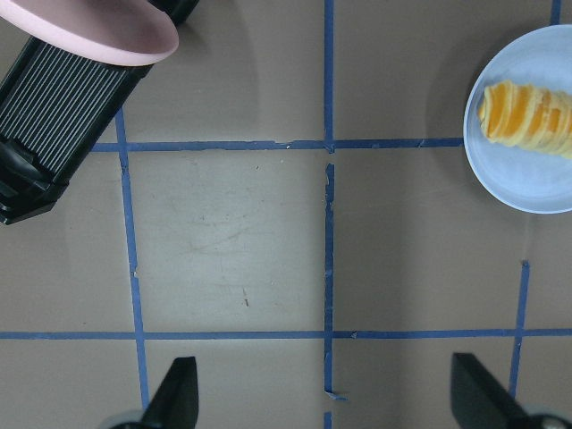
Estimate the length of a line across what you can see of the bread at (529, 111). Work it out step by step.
Actual span ≈ 6.7 cm
Edge pixels: (522, 148), (535, 86)
Span in pixels = √((535 − 522)² + (148 − 86)²) = 63 px
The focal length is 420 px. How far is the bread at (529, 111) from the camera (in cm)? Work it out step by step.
Depth = focal length × actual span / span in pixels = 420 × 6.7 / 63 = 44.7 cm
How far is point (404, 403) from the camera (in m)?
0.565
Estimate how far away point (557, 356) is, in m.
0.545
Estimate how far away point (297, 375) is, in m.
0.558
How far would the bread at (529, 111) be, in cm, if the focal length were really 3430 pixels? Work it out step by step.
Depth = focal length × actual span / span in pixels = 3430 × 6.7 / 63 = 364.8 cm
